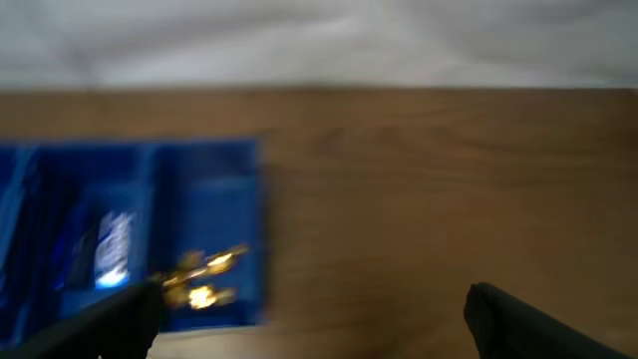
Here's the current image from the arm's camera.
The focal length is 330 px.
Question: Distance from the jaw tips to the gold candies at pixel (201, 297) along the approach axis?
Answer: 14.9 centimetres

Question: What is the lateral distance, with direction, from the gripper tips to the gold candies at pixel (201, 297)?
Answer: 11.5 centimetres to the left

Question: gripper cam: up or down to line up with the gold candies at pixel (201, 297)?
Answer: Down

